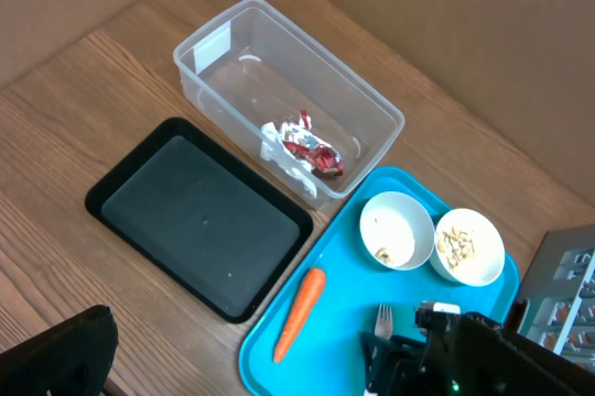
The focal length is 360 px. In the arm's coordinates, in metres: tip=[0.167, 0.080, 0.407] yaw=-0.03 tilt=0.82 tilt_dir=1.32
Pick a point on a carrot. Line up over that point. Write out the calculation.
Carrot: pixel (313, 281)
Going straight down, the gripper lands at: (213, 325)
Gap right in the image: about 0.131 m
Gap up in the image: about 0.060 m
Image right, in the arm's axes = (cos(yaw), sin(yaw)) = (cos(-0.03), sin(-0.03)) = (1.000, -0.030)
Image up, in the arm's axes = (-sin(yaw), cos(yaw)) = (0.030, 1.000)
Move = gap right * image right + gap up * image up = 0.131 * (1.000, -0.030) + 0.060 * (0.030, 1.000) = (0.133, 0.056) m
New position = tip + move = (0.167, 0.080) + (0.133, 0.056) = (0.300, 0.136) m
Distance to move = sqrt(0.133^2 + 0.056^2) = 0.144 m
Lined up to begin with (within 0.02 m)? 0.144 >= 0.02, so no
